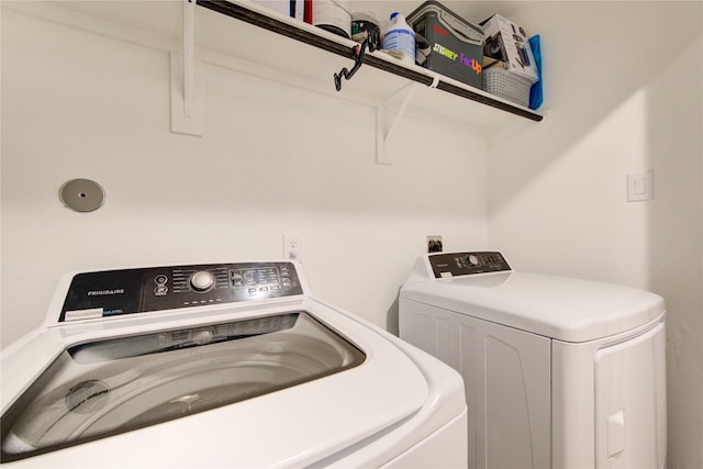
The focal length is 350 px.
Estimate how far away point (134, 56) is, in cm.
106.8
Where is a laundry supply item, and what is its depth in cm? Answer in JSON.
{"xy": [510, 46], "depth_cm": 150.2}
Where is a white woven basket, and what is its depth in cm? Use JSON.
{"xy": [506, 86], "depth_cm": 153.1}
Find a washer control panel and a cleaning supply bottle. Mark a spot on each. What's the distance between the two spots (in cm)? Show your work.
Washer control panel: pixel (176, 287), depth ≈ 96.3 cm
Cleaning supply bottle: pixel (400, 37), depth ≈ 123.4 cm
Offset across the image ≈ 106.7 cm
Depth offset = 123.4 − 96.3 = 27.1 cm
Distance = √(offset across the image² + depth offset²) = √(106.7² + 27.1²) = 110.1 cm
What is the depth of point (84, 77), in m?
1.010
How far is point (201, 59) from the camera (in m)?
1.147
